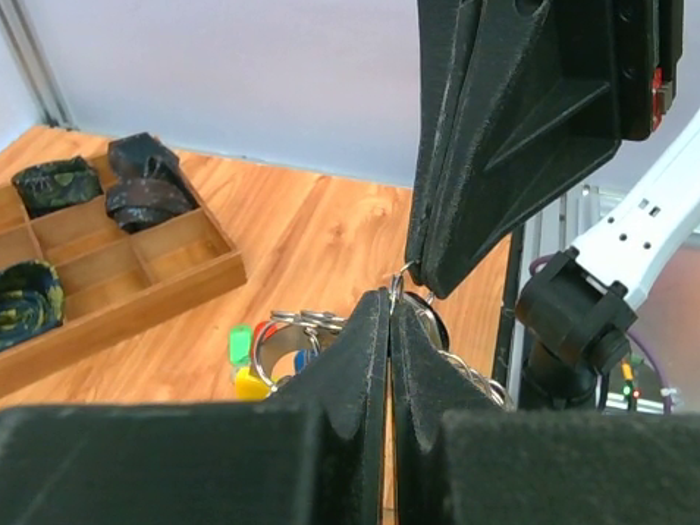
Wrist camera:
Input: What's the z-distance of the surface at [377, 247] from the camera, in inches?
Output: 26.5
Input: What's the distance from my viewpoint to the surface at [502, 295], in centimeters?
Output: 61.8
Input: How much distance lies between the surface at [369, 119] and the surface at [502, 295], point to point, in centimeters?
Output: 30.5
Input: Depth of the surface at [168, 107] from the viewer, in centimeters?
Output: 84.9
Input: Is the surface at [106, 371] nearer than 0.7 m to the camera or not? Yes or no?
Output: yes
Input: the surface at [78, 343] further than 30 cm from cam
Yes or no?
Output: yes
